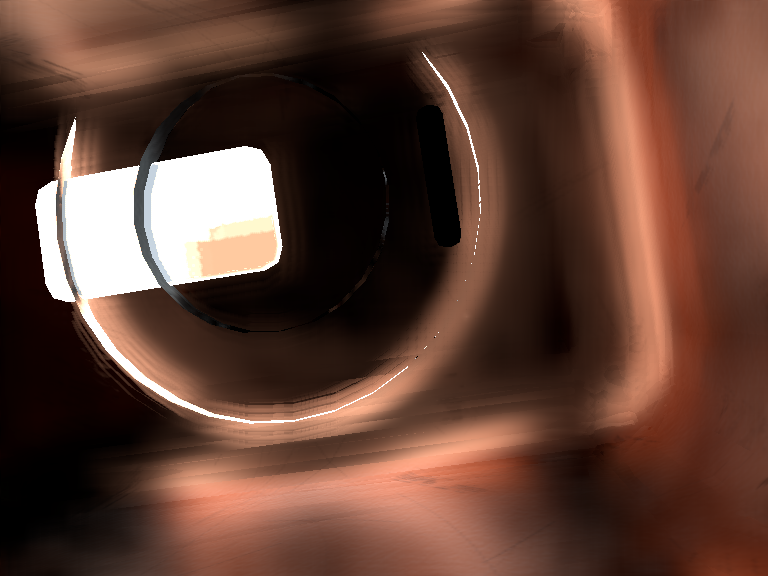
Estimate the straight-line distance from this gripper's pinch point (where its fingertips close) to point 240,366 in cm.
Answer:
9.6

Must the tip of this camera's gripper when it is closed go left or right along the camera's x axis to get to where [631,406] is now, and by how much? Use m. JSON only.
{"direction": "right", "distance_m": 0.018}

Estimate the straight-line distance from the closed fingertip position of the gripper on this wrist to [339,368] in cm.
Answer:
9.6

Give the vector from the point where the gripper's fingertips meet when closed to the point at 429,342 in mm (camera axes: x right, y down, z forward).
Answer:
(2, -10, -97)

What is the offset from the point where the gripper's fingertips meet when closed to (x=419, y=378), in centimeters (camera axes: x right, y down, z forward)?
(0.1, -0.7, -9.7)

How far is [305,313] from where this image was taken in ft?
0.21

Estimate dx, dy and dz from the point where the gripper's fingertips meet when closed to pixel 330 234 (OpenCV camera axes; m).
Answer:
(-0.008, -0.020, -0.096)

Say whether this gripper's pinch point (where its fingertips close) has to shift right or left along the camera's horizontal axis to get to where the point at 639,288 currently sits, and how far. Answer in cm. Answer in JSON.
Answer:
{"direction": "right", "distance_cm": 1.9}

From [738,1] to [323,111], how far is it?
0.04m

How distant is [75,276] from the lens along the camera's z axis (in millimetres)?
65

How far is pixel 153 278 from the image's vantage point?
0.209 feet

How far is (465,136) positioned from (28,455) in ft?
0.17

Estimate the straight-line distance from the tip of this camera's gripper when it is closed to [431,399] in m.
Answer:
0.10

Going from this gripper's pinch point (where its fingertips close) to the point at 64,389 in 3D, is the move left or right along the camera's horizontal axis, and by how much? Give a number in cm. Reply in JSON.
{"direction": "left", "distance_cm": 3.4}

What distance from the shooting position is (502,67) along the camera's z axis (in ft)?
0.20

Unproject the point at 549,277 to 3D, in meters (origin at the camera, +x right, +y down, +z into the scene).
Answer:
(0.015, -0.001, 0.061)
